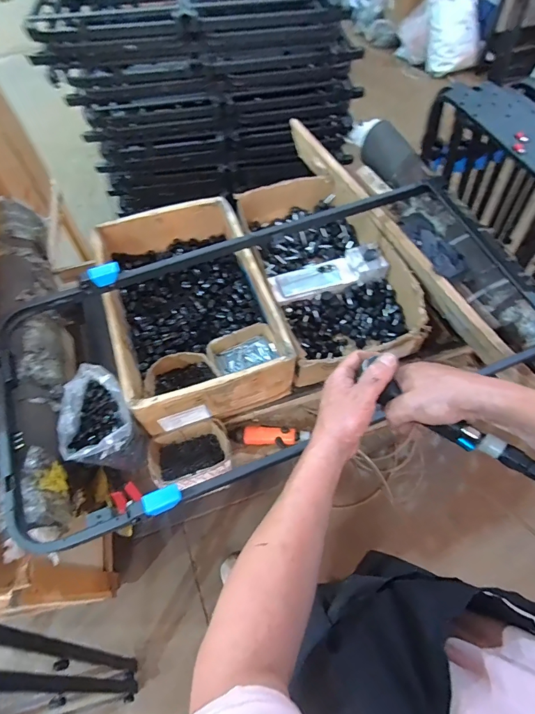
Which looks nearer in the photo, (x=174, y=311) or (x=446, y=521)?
(x=174, y=311)

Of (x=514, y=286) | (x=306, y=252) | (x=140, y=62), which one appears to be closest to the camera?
(x=514, y=286)

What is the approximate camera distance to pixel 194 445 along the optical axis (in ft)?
2.976

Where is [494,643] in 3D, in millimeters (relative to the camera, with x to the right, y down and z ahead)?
(188, 237, 327)

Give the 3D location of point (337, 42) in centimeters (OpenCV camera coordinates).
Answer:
(25.2, -113.1, 141.4)

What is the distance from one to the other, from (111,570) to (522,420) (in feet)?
4.312

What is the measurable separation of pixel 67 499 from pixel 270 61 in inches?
64.47

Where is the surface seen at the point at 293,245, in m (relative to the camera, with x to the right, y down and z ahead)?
(0.076, -0.325, 1.150)

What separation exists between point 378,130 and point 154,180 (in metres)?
0.997

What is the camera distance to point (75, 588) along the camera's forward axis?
104.2 cm

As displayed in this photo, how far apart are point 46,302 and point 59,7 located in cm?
140.9

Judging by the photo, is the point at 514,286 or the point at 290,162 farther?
the point at 290,162

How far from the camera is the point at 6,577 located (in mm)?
767

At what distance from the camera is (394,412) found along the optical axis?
465 mm

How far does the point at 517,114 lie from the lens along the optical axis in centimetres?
83.8

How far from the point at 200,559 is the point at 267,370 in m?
0.916

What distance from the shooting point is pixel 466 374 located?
43.0cm

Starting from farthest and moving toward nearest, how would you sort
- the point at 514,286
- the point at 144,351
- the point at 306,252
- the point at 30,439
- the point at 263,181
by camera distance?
the point at 263,181
the point at 306,252
the point at 144,351
the point at 514,286
the point at 30,439

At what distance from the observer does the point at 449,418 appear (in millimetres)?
422

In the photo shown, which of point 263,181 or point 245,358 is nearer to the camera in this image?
point 245,358

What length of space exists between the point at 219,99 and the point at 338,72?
46.9 centimetres

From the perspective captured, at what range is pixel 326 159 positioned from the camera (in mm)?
1119

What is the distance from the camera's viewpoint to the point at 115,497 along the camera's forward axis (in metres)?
0.849
